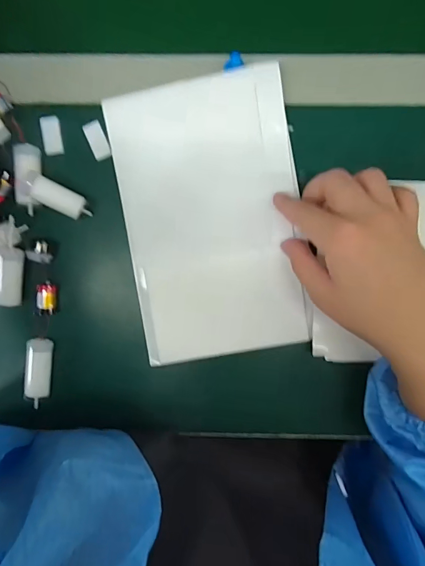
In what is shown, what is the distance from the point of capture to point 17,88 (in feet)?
1.062

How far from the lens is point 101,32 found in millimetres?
528

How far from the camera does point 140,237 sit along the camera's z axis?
33.8cm

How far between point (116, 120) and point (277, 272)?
191mm

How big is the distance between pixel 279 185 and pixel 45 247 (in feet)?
0.686

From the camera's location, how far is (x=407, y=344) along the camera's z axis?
0.242 metres

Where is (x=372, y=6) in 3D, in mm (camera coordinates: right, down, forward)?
(229, -395, 540)

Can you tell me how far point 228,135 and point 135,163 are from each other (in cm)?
8.4

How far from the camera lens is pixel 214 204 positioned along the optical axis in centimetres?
33.8

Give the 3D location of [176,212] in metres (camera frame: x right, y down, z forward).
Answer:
(-0.032, -0.063, 0.339)

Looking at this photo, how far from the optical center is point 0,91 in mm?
321

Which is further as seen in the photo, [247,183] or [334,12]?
[334,12]

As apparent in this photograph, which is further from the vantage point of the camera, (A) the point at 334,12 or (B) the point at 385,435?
(A) the point at 334,12

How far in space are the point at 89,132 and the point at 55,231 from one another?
0.092 m

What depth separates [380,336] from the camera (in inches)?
9.92

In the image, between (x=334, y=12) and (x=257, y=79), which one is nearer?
(x=257, y=79)

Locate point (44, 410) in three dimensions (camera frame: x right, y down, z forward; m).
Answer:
(-0.149, 0.113, 0.335)

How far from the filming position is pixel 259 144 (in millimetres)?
322

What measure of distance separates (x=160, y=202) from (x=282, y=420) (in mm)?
240

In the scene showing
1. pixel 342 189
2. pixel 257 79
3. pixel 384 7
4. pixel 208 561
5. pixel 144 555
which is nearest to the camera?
pixel 144 555

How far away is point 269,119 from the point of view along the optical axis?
1.041ft

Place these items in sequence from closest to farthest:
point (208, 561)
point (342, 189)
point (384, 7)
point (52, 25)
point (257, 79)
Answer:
point (208, 561) → point (342, 189) → point (257, 79) → point (52, 25) → point (384, 7)

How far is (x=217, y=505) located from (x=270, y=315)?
155 mm
